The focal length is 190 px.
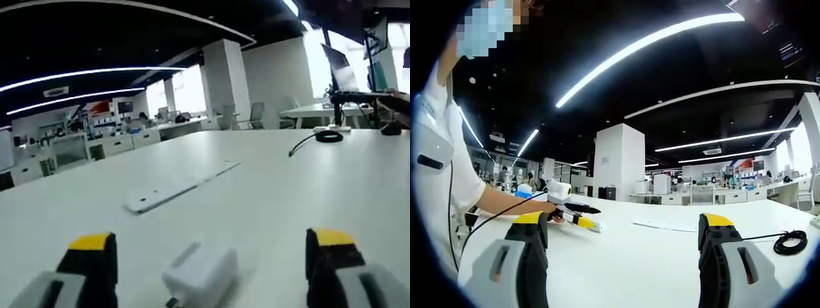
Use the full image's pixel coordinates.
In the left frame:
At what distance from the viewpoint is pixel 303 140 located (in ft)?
1.681

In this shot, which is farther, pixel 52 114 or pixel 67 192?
pixel 52 114

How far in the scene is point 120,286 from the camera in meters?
0.127

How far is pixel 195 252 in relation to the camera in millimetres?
121

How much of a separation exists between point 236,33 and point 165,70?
277.0 cm

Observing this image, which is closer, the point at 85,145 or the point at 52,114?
the point at 85,145

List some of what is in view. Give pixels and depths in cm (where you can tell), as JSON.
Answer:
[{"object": "white table", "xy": [274, 201], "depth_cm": 24.4}, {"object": "white charger adapter", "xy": [201, 277], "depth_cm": 9.8}, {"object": "flat white strip", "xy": [181, 189], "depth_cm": 33.2}, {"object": "coiled black Type-C cable", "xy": [328, 136]}]

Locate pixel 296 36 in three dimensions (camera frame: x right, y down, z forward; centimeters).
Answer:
(240.7, -307.5, 380.4)

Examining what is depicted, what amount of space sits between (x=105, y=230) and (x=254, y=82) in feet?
17.545

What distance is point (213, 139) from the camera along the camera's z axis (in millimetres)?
819

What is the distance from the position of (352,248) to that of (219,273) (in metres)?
0.083

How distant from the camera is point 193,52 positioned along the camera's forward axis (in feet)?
14.845

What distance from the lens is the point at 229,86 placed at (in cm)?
405.8

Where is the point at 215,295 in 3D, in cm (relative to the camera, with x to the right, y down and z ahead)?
(0.6, 9.5, 10.0)

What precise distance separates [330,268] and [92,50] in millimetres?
4496

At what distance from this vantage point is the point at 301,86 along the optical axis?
408.2 cm

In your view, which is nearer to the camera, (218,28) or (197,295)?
(197,295)

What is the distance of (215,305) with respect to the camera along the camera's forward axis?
106mm
